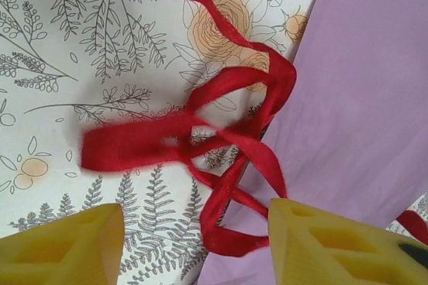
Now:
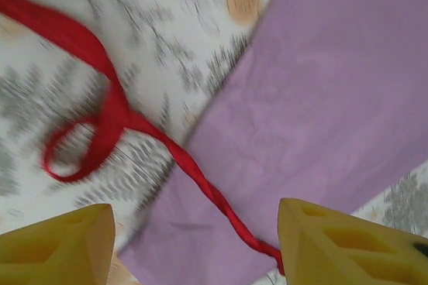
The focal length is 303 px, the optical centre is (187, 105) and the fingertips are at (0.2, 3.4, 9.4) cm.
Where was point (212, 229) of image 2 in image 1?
[255, 276]
